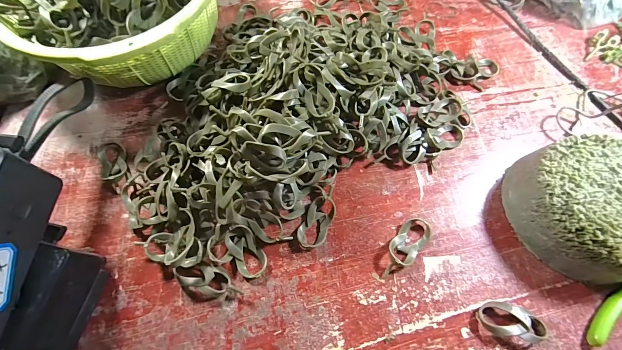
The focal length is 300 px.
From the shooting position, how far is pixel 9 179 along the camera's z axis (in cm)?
17.1

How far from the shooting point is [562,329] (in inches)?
8.38

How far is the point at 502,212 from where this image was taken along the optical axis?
24.7 cm

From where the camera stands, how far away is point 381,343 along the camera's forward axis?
8.30 inches

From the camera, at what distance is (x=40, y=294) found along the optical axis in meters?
0.181

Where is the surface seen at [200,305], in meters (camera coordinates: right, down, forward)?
(-0.083, 0.098, 0.223)

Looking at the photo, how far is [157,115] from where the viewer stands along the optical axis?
292 millimetres

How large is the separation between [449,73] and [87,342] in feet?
1.272

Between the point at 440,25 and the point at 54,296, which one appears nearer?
the point at 54,296

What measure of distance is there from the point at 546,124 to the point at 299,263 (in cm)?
26.6

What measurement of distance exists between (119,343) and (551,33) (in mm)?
505

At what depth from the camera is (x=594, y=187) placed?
209mm

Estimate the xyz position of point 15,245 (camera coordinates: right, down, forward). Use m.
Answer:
(-0.176, 0.042, 0.176)

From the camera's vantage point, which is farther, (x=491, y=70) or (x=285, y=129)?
(x=491, y=70)

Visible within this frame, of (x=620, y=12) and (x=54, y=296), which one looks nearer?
(x=54, y=296)

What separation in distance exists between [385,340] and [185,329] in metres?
0.146

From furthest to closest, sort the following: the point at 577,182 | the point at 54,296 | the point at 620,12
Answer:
the point at 620,12
the point at 577,182
the point at 54,296

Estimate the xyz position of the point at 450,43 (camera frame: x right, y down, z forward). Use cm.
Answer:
(15.3, -14.5, 32.5)

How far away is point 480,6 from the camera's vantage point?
1.137 feet

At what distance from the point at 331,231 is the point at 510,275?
0.142 metres

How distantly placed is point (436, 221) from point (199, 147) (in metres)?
0.212

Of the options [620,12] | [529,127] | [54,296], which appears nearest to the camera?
[54,296]

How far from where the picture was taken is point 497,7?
342mm
